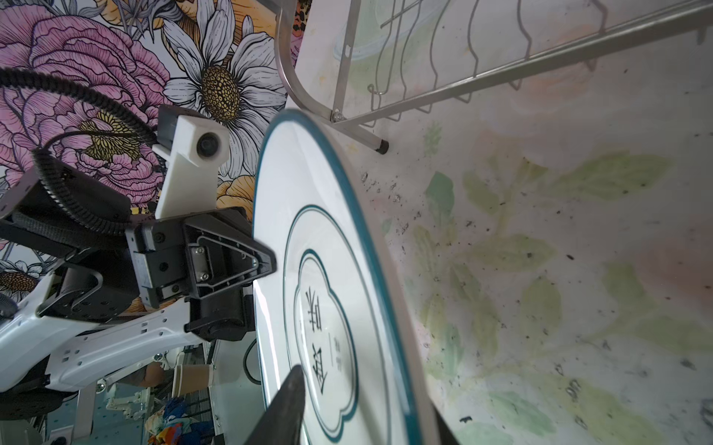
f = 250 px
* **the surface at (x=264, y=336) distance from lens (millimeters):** 204
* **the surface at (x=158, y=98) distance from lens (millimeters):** 510
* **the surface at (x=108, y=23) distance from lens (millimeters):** 438
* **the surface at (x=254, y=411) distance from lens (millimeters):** 541
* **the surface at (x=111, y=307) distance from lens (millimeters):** 260
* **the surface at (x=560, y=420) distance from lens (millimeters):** 164
